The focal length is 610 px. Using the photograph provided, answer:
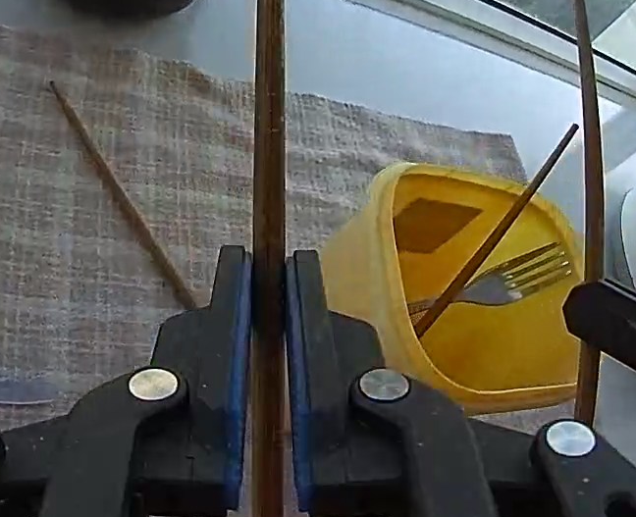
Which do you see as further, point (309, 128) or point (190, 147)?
point (309, 128)

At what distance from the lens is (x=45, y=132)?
32.8 cm

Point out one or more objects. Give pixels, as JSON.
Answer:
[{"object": "brown chopstick", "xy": [268, 83]}]

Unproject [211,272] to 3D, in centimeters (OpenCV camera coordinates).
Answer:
(-6.2, 0.9, 35.6)

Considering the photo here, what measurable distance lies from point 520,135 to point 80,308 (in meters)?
0.50

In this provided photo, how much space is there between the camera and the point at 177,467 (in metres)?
0.07

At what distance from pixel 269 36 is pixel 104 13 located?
0.31 meters

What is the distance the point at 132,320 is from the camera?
1.038 feet

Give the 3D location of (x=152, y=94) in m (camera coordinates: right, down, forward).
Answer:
(-0.110, -0.107, 0.383)

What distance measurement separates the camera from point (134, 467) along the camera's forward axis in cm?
7.1

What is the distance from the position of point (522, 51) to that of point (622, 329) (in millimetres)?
657

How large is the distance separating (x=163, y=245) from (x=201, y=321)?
0.844 ft

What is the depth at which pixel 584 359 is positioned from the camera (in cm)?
18.2

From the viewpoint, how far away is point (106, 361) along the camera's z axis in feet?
0.98

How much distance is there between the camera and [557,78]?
2.515ft

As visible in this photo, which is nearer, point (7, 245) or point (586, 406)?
point (586, 406)

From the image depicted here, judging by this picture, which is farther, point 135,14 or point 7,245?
point 135,14

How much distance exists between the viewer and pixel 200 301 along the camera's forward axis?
338mm
